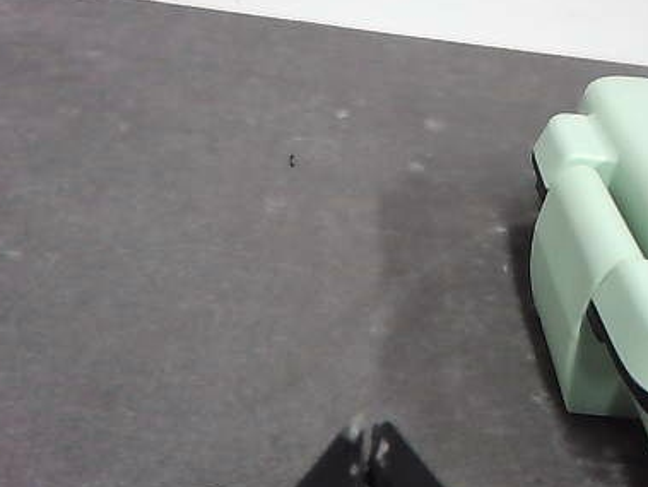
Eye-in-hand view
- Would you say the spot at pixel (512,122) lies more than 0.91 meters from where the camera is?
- No.
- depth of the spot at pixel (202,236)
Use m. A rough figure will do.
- 0.38 meters.
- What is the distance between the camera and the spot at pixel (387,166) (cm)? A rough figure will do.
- The camera is 47 centimeters from the spot at pixel (387,166).
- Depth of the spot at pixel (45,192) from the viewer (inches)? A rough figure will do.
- Maybe 16 inches.
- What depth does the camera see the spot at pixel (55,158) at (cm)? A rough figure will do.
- 43 centimeters from the camera.
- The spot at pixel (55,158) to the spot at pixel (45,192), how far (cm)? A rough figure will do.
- roughly 4 centimeters
